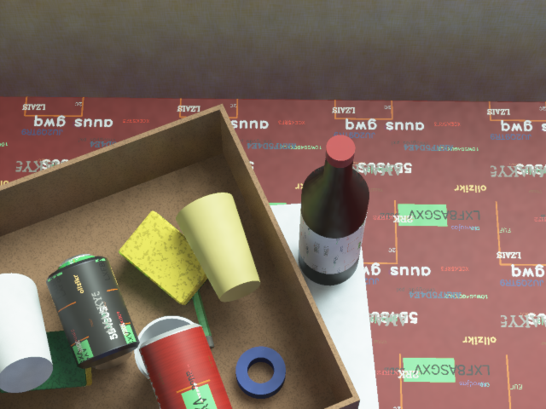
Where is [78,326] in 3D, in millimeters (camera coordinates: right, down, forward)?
(-213, 134, 1400)

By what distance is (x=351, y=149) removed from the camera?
51.77 inches

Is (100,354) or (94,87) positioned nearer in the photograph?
(100,354)

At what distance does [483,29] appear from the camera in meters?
1.769

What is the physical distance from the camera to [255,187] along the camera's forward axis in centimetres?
149.9

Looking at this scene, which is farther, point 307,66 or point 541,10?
point 307,66

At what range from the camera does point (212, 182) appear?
1.629 metres

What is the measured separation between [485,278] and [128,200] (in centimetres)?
45.8

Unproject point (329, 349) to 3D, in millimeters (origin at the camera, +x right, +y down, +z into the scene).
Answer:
(63, 162, 1425)

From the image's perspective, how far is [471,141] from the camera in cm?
165.8

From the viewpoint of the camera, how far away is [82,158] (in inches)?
59.52

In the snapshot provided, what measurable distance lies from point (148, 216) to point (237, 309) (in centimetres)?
15.8

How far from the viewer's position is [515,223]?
1610 mm

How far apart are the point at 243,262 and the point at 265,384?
0.494 ft

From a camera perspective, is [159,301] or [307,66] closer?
[159,301]

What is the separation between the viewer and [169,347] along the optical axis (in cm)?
137.4

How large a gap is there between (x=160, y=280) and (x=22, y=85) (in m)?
0.539

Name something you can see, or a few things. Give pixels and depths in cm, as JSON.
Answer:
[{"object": "bottle", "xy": [333, 216], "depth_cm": 139.6}]
